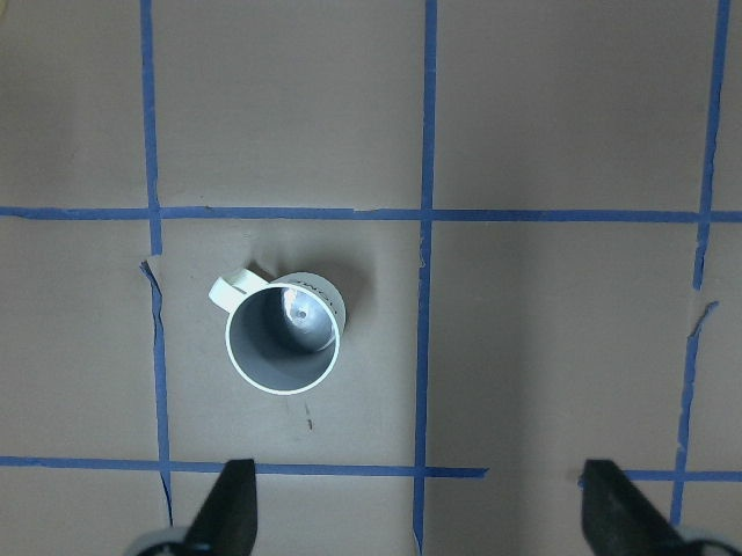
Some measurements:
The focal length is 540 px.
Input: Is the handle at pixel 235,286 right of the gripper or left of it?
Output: Left.
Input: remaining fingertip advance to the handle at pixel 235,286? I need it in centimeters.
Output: 28.9 centimeters.
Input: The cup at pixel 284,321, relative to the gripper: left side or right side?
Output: Left.
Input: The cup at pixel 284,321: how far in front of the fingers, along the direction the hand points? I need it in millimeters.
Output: 328 millimeters.
